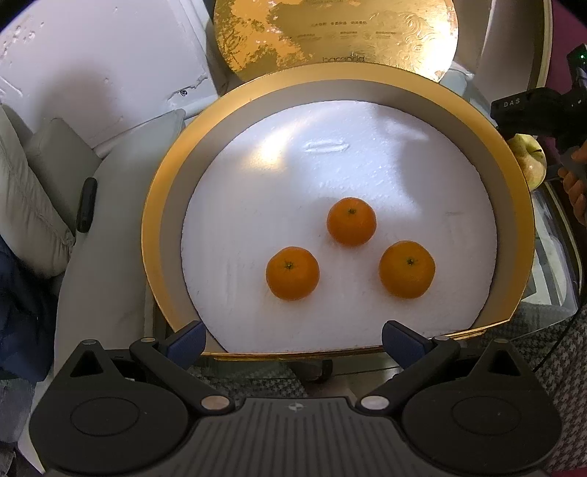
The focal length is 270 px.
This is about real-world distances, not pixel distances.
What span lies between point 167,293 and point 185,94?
398 mm

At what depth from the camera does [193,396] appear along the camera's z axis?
61mm

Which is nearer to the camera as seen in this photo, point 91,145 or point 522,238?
point 522,238

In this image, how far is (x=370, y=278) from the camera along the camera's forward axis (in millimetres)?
233

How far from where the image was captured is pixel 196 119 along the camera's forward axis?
272 mm

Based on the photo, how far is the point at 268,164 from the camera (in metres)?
0.300

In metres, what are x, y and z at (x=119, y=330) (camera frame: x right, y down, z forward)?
(-0.218, 0.090, 0.273)

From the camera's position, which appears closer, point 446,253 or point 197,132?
point 446,253

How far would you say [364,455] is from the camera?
4.1 cm

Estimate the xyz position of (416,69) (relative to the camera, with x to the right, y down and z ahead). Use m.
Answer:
(0.162, -0.255, 0.283)

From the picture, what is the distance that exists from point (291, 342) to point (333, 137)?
0.758 feet

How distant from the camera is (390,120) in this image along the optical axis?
11.62 inches

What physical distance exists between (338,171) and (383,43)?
210 mm

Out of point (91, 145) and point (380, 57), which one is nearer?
point (380, 57)

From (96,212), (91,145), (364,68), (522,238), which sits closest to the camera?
(522,238)

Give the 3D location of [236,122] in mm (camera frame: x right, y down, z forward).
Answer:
(-78, -169, 308)

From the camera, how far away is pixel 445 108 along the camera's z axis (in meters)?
0.247

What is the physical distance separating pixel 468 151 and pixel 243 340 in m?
0.314

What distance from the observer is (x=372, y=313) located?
22.2 centimetres

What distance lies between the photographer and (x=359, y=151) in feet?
0.938

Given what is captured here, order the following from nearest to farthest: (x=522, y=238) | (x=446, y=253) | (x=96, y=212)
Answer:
1. (x=522, y=238)
2. (x=446, y=253)
3. (x=96, y=212)

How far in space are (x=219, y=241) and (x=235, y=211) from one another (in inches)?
1.46

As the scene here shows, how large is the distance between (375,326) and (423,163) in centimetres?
18.4
